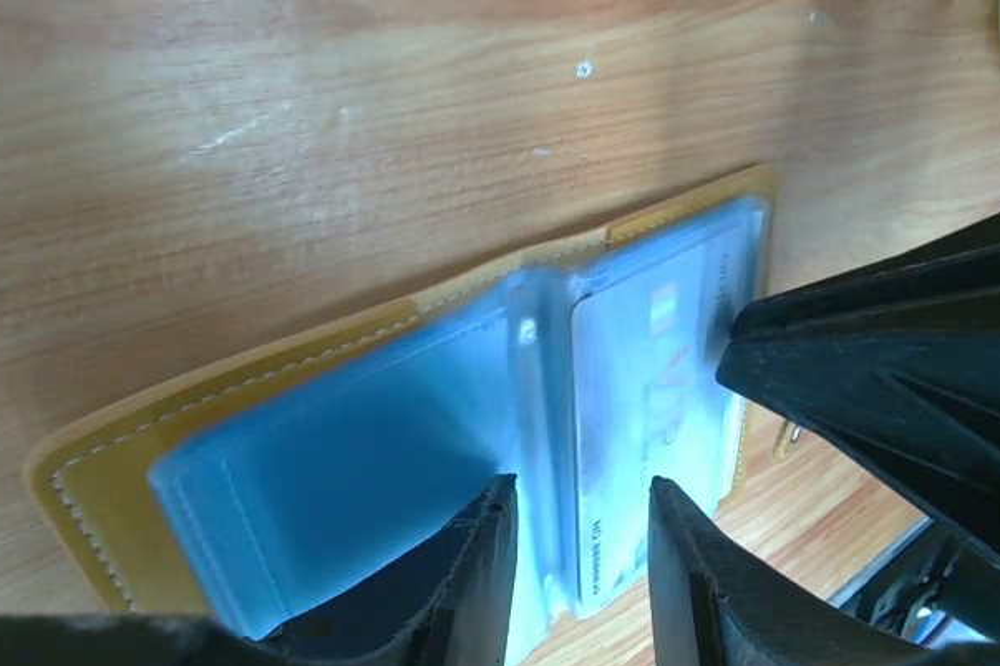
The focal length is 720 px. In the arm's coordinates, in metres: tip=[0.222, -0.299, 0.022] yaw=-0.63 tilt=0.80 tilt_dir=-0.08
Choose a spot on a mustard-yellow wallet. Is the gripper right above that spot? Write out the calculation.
Mustard-yellow wallet: pixel (239, 489)
Spot straight below the gripper: (560, 475)
Gap right in the image ≈ -0.061 m
Gap up in the image ≈ 0.023 m
Image right, in the arm's axes = (cos(yaw), sin(yaw)) = (cos(-0.63), sin(-0.63)) = (0.808, -0.589)
Image up, in the arm's axes = (-sin(yaw), cos(yaw)) = (0.589, 0.808)
Move = gap right * image right + gap up * image up = -0.061 * (0.808, -0.589) + 0.023 * (0.589, 0.808) = (-0.036, 0.055) m
Goal = tip + move = (0.222, -0.299) + (-0.036, 0.055) = (0.186, -0.244) m
Distance to move = sqrt((-0.036)^2 + 0.055^2) = 0.066 m
Lined up (within 0.02 m)? 0.066 >= 0.02, so no
